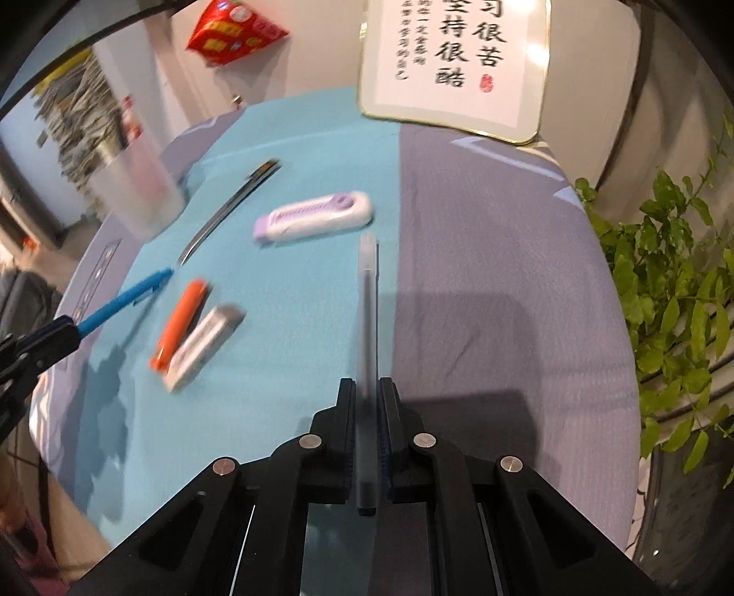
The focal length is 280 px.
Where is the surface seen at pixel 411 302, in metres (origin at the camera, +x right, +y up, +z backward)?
(0.024, 0.006, -0.147)

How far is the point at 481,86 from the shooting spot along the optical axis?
0.19m

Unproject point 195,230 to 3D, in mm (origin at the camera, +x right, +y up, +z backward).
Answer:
(-148, 72, -207)

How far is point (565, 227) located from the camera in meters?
0.16

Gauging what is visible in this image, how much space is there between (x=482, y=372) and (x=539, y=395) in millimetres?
32

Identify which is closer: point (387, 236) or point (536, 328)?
point (536, 328)

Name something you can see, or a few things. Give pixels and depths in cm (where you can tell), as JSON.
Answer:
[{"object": "green leafy plant", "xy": [679, 284]}, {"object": "clear pen", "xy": [368, 349]}, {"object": "white eraser", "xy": [204, 344], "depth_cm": 14.0}, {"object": "orange marker", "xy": [181, 321], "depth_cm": 14.8}, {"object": "framed calligraphy sign", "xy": [459, 64]}]

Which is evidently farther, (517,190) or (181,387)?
(517,190)

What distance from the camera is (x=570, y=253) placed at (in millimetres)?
149

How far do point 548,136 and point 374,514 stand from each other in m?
0.77

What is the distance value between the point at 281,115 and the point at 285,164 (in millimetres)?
151

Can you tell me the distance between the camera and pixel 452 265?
0.508ft

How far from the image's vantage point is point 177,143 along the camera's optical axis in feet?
1.16

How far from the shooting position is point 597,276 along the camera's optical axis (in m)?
0.14

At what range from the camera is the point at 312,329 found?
14.7cm

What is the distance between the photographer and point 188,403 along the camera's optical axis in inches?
5.26

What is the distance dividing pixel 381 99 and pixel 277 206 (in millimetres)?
172

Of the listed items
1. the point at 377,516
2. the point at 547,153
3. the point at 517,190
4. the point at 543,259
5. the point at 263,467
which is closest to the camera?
the point at 263,467
